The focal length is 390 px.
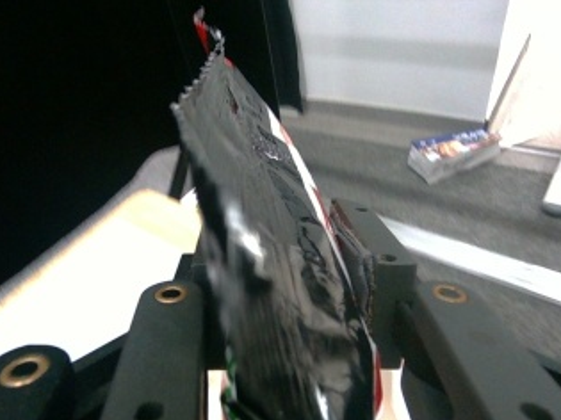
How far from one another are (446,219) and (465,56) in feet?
1.903

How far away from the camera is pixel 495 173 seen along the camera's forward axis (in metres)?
1.330

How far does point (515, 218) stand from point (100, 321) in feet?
3.931

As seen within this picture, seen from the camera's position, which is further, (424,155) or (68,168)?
(424,155)

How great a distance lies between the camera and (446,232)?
3.870 feet

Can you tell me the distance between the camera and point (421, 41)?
138.8 cm

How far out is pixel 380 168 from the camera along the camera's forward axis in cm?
143.8

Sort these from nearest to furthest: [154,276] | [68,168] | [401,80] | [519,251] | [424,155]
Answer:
1. [154,276]
2. [68,168]
3. [519,251]
4. [424,155]
5. [401,80]

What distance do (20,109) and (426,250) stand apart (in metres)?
1.109

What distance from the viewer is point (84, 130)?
1.000 metres

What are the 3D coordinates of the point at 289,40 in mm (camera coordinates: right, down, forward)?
(34, -713, 1624)

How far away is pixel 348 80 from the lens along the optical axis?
164.0cm

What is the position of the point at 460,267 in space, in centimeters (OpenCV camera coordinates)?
(48.3, 15.6, 108.0)

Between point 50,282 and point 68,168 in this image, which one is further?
point 68,168

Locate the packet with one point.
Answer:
(268, 264)

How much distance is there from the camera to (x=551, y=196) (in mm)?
1183

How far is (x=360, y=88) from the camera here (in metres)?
1.633

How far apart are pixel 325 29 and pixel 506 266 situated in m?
1.068
